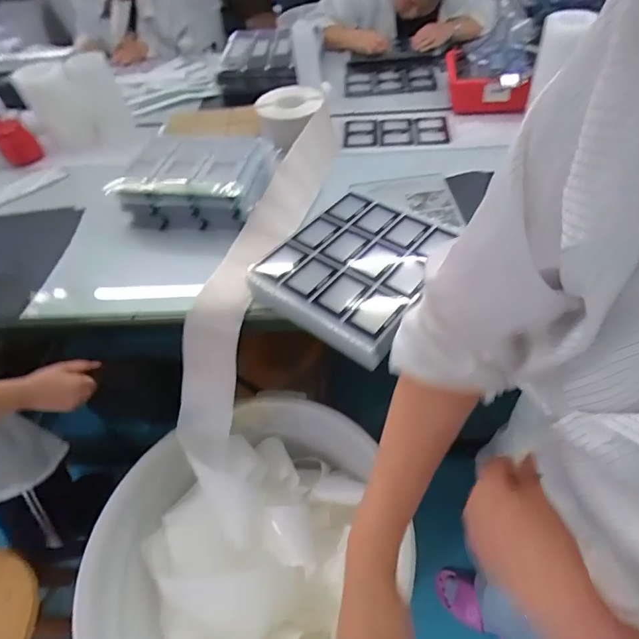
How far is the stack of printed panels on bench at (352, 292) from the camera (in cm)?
75.3
